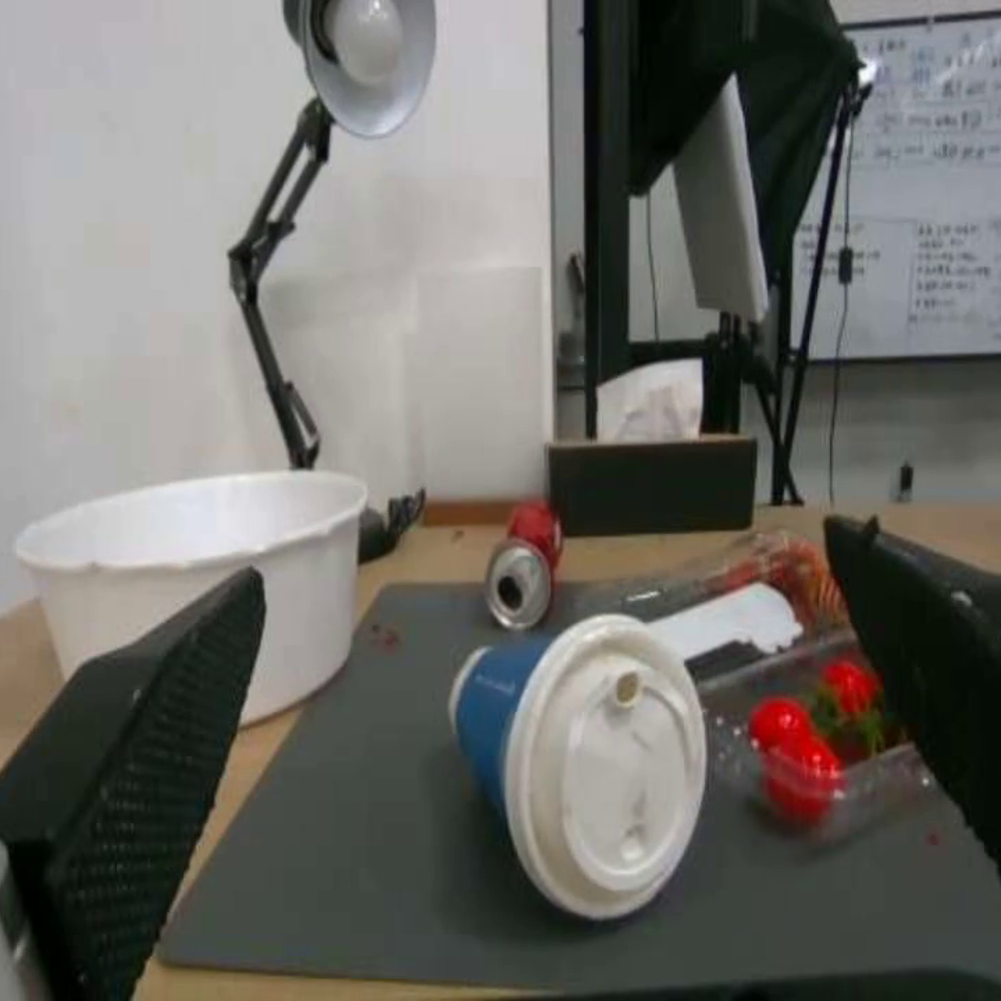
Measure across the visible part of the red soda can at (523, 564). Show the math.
Actual span ~ 5.0 cm
Edges: (491, 558), (555, 570)
Span in pixels = sqrt((555 - 491)**2 + (570 - 558)**2) = 65 px
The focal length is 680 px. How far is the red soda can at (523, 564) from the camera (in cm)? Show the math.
Depth = focal length * actual span / span in pixels = 680 * 5.0 / 65 = 52.3 cm
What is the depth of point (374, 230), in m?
0.838
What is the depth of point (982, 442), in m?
2.749
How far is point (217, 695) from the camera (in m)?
0.100
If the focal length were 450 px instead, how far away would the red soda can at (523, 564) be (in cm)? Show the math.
Depth = focal length * actual span / span in pixels = 450 * 5.0 / 65 = 34.6 cm
